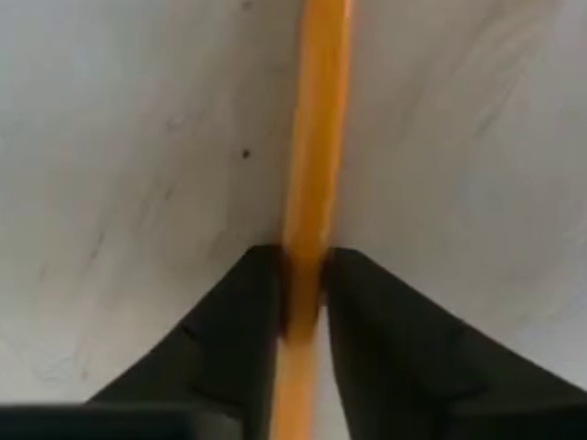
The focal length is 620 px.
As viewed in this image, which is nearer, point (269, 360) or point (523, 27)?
point (269, 360)

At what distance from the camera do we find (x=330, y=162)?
9.8cm

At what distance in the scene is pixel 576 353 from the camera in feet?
0.376

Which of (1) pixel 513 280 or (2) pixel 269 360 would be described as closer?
(2) pixel 269 360

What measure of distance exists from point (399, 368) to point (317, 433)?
44 millimetres

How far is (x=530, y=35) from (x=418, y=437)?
2.50 inches

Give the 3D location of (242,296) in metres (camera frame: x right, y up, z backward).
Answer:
(-0.007, -0.010, -0.085)

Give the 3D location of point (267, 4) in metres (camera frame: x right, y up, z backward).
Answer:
(-0.004, 0.033, -0.091)

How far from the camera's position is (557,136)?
103 mm

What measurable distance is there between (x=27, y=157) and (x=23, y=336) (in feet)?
0.101

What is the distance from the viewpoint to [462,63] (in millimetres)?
97

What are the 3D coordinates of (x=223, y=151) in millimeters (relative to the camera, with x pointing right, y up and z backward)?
(-11, 11, -97)

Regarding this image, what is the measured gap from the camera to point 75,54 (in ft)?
0.298

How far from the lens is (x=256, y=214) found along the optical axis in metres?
0.101

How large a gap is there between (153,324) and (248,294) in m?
0.027

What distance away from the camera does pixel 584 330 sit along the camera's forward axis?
11.3 centimetres

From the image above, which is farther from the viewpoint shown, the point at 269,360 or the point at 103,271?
the point at 103,271

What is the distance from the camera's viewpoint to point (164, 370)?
0.065 meters

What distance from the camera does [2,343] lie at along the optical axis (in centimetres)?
10.3

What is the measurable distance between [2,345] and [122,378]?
0.052 m

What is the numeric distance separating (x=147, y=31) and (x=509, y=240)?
68 millimetres
